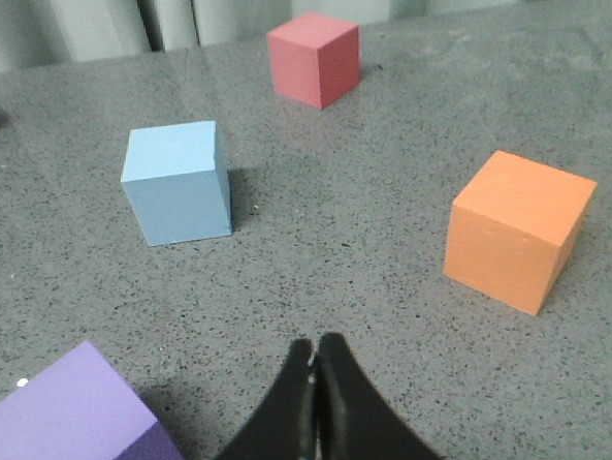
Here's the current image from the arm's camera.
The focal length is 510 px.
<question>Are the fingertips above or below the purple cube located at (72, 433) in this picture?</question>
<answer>above</answer>
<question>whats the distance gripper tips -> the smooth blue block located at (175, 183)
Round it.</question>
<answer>about 24 cm</answer>
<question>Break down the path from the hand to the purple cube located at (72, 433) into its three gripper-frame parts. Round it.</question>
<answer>left: 10 cm / down: 8 cm / forward: 7 cm</answer>
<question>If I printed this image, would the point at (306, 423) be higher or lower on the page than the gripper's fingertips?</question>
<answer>lower</answer>
